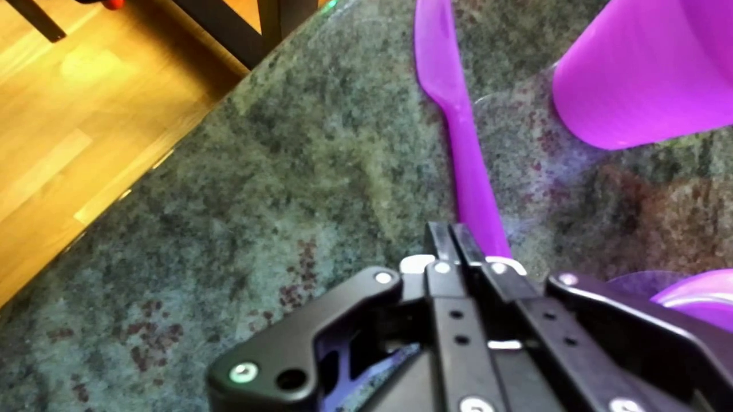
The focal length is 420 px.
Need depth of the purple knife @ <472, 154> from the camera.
Approx. 19.6 centimetres.
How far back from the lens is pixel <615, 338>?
Approx. 10.9 centimetres.
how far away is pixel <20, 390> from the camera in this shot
Approx. 15.5 centimetres.
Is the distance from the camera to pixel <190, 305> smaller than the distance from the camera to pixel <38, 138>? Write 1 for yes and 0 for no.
1
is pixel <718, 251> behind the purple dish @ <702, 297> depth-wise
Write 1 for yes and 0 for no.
1
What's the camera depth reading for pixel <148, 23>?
Approx. 109.7 centimetres.
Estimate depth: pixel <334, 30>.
Approx. 20.0 centimetres.
